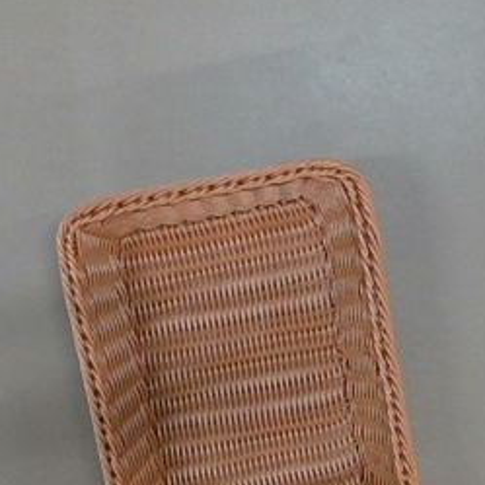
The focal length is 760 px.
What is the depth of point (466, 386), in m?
0.64
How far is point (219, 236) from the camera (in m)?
0.62
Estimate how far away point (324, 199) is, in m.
0.60
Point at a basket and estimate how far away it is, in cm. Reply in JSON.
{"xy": [224, 295], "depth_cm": 63.1}
